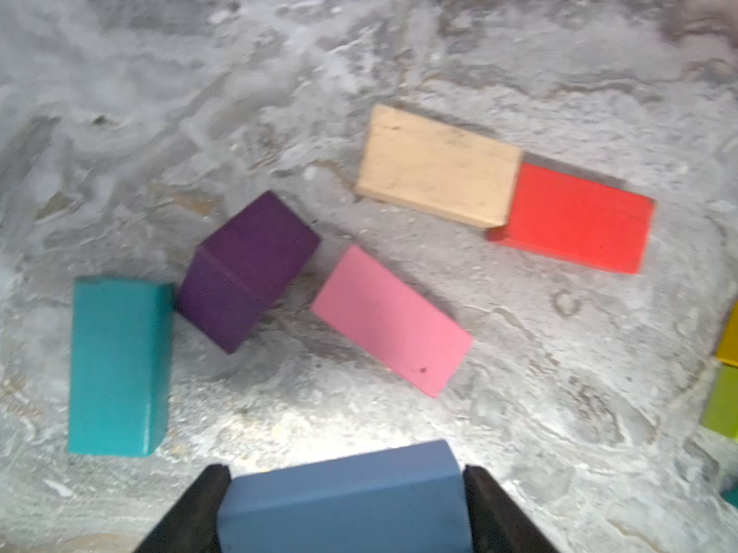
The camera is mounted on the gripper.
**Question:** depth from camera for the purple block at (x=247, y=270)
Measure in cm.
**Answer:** 11.6 cm

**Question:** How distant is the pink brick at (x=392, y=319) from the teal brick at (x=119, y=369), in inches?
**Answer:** 4.0 in

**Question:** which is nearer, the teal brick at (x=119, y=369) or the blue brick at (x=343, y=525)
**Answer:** The blue brick

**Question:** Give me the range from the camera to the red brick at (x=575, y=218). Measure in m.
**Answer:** 0.137 m

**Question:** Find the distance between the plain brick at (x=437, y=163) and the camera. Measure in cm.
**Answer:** 13.1 cm

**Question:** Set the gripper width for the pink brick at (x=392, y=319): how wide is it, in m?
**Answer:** 0.029 m

